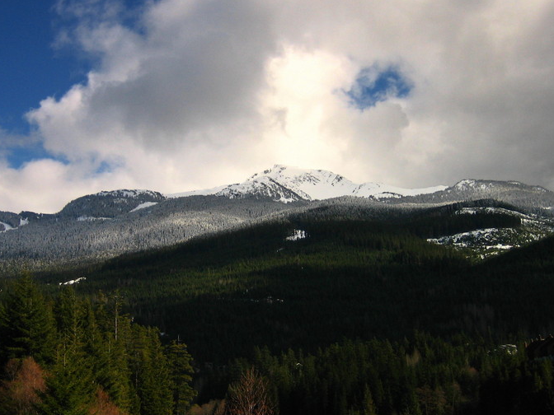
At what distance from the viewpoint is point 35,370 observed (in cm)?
5149

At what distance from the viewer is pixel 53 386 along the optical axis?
37.4 meters

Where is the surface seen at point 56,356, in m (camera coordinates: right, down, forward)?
(-18.60, 12.62, 51.93)

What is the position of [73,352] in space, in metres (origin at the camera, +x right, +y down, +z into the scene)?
(-17.08, 12.23, 51.80)

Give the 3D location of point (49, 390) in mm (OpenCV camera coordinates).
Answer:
(-14025, 11289, 37845)

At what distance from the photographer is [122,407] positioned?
219ft

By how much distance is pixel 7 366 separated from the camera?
5314 cm

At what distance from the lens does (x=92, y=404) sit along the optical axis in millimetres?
47988

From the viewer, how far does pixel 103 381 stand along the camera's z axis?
210 ft

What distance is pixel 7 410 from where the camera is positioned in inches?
2029

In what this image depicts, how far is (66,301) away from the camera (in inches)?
3056

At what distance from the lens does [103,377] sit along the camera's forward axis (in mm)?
64029
